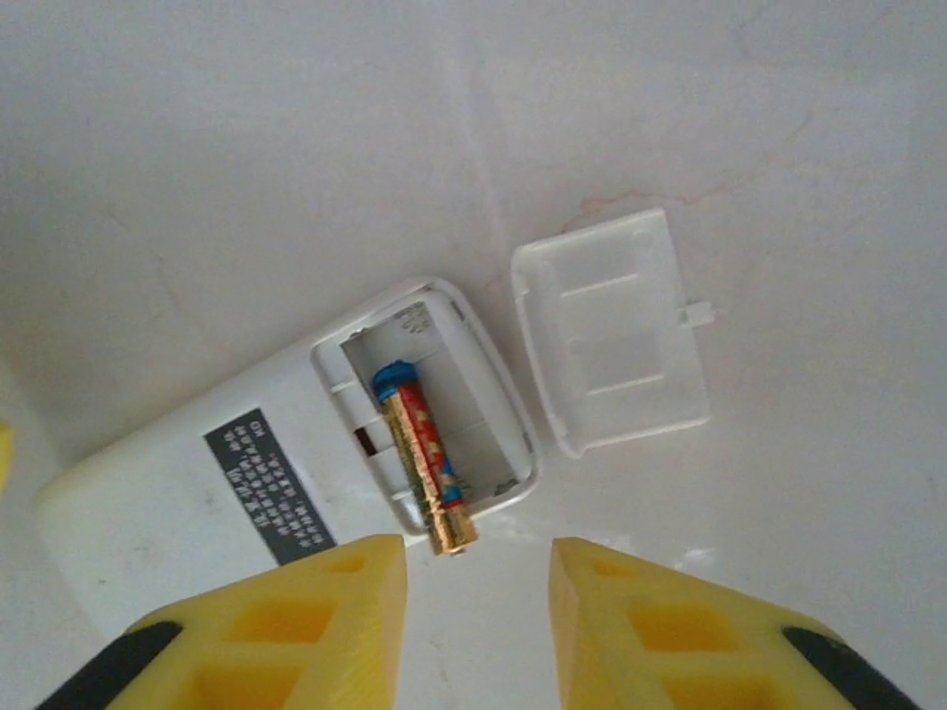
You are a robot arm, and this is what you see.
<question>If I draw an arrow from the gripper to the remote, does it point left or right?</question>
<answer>Left</answer>
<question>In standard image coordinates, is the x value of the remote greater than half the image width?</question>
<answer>No</answer>
